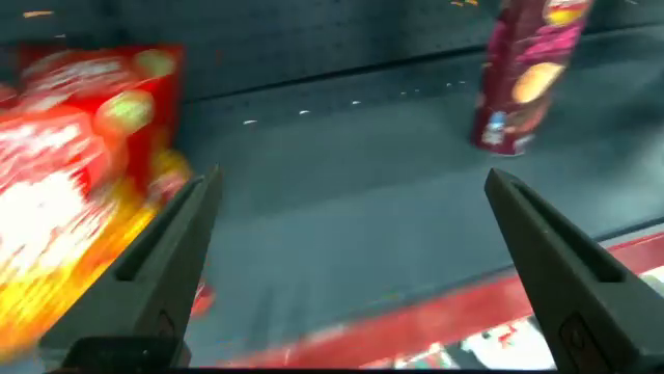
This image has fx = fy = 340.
**Estimate the distance between the camera and the spot at (x=129, y=288). Report lengths in m.**
0.074m

**Give the depth of the spot at (x=518, y=193) relative to the camera. Report lengths in m.**
0.109m

**what is distance between the spot at (x=518, y=193) and the spot at (x=366, y=210)
Report lengths in m.**
0.210m

**i need the depth for the spot at (x=366, y=210)
Report lengths in m.**
0.317m

**Relative to the camera, is the spot at (x=574, y=294) nearer than the spot at (x=57, y=163)?**
Yes

**Let me know the depth of the spot at (x=195, y=154). Report lengths in m.**
0.391m

**The spot at (x=186, y=81) is how far from the camera? Report lengths in m.**
0.367m

